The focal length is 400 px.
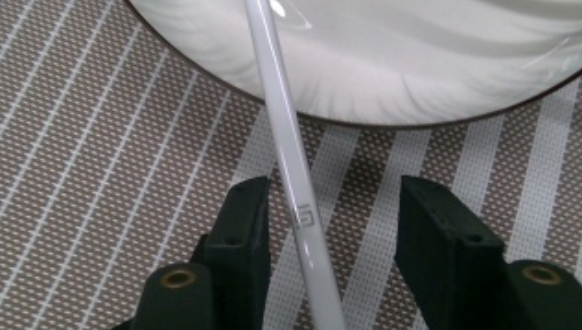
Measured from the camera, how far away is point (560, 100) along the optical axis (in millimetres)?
140

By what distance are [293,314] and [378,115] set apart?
0.064 metres

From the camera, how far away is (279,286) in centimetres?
12.1

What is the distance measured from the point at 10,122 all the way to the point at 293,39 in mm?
97

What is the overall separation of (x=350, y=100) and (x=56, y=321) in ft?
0.360

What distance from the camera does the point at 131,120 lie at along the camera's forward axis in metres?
0.133

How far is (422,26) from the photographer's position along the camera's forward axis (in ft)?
0.447

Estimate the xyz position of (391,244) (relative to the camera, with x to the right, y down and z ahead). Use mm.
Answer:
(32, 25, 125)

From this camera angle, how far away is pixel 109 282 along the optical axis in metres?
0.120

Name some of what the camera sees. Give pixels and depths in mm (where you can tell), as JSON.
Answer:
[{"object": "white plate", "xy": [426, 61], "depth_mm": 132}, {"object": "slim white glossy chopstick", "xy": [297, 209]}]

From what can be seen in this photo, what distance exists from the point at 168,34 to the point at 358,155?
0.223ft

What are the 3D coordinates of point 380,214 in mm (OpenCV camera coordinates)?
(29, 16, 128)

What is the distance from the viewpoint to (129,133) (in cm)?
13.2

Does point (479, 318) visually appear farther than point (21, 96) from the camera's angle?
No

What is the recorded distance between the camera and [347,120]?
10.5 cm

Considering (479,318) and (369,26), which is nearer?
(479,318)

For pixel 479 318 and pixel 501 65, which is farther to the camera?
pixel 501 65

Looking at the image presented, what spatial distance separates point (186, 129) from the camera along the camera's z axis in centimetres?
13.3
